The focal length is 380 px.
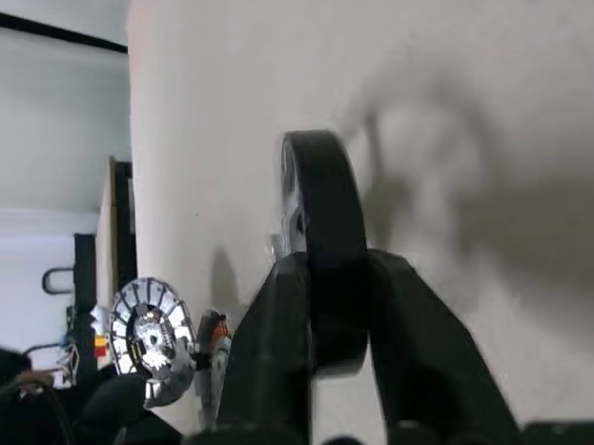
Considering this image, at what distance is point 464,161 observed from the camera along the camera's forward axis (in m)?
0.117

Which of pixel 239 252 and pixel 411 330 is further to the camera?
pixel 239 252

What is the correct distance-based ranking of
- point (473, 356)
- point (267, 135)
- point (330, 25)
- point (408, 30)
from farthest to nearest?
point (267, 135)
point (330, 25)
point (408, 30)
point (473, 356)

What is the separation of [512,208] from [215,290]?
252 millimetres

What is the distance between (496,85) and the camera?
0.108 m

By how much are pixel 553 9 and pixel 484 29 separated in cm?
1.8

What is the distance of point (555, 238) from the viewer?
95 mm

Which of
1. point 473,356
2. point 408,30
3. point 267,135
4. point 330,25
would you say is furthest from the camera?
point 267,135

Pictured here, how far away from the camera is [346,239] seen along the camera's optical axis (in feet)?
0.290

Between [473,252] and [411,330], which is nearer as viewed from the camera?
[411,330]

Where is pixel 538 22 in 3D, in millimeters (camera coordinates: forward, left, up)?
(99, -63, 53)

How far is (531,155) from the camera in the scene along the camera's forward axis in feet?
0.329

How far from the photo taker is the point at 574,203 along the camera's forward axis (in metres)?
0.092

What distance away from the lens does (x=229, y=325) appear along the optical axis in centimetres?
21.5

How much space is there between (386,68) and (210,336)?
18.1cm

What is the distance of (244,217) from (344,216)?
0.177m

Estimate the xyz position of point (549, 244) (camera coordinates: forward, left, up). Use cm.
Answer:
(9.7, -6.5, -0.6)

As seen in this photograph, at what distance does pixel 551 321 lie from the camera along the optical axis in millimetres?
97

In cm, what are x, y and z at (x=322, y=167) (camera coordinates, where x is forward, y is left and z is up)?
(9.9, -0.7, 1.4)

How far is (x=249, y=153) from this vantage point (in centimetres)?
25.2

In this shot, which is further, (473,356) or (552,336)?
(552,336)

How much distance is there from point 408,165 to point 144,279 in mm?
206

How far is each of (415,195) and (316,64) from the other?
0.299ft
